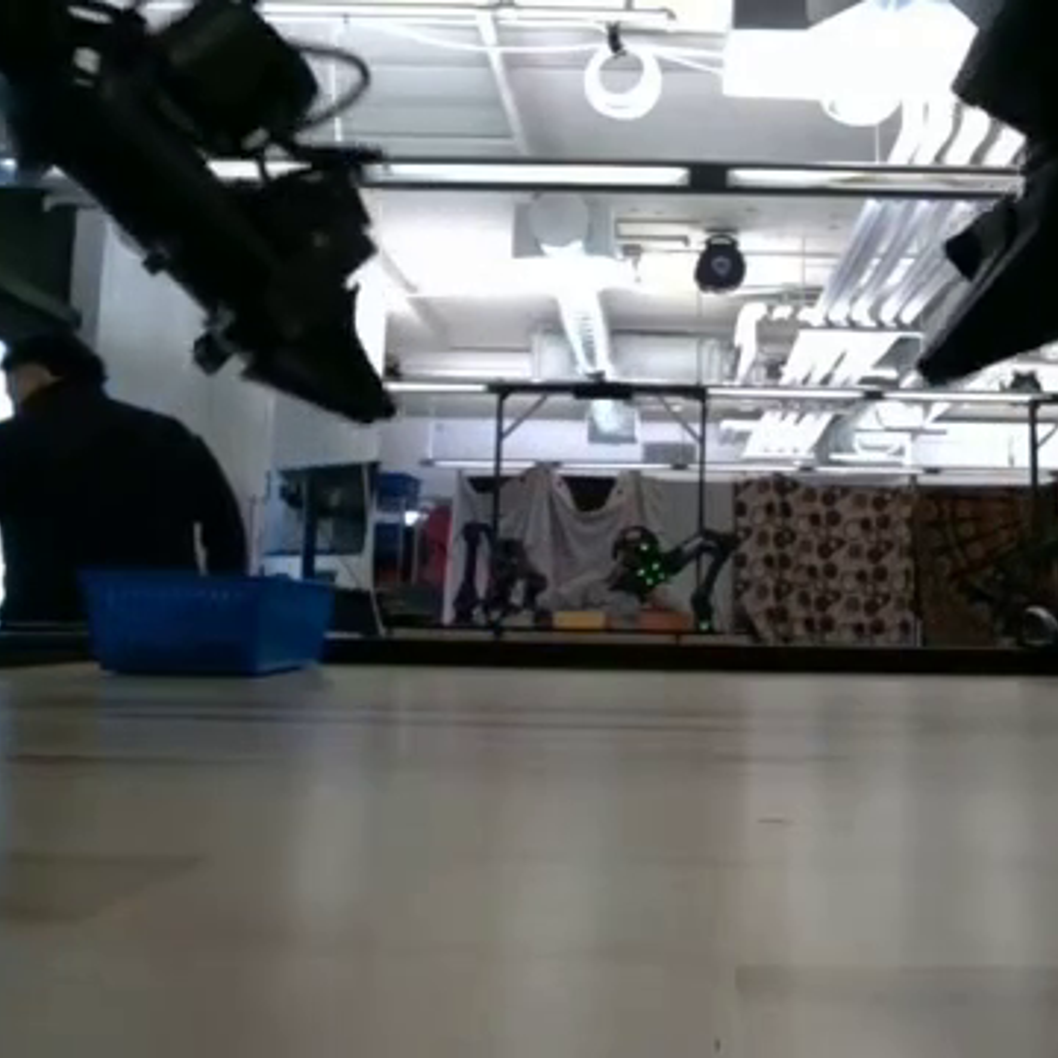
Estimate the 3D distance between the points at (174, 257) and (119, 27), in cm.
10.8
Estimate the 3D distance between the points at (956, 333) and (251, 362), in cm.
41.5
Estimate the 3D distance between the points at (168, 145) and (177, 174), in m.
0.015
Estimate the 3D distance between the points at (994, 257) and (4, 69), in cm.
45.1
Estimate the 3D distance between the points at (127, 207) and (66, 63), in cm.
6.8
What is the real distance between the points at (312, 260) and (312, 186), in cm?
9.6
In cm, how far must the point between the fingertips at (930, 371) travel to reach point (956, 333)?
1.6
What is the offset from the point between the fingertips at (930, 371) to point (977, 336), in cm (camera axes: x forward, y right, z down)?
-0.8, 1.4, -1.1
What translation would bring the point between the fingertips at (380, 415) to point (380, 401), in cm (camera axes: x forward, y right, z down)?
-1.8, 0.5, -0.6
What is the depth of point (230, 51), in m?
0.501
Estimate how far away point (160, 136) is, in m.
0.482
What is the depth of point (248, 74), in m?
0.506
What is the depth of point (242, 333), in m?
0.546
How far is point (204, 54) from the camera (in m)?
0.495
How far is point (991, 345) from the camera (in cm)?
33.5
